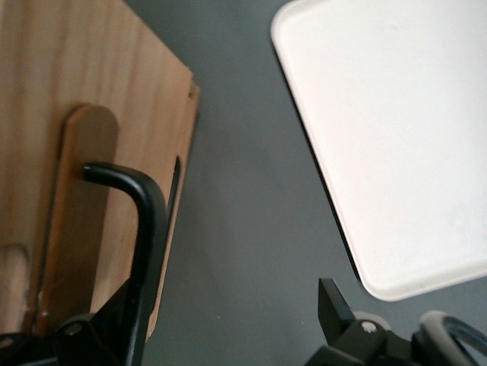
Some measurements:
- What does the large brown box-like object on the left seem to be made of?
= Wood
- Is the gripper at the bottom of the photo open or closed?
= The gripper appears to be open.
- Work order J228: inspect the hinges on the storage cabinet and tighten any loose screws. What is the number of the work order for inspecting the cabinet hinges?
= J228
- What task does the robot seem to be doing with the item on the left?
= Possibly gripping or opening it
- teleop check: sideways distance from claw to the spot seen at (145, 229)? Use centimetres. Use signs: + is right.
= -2.8
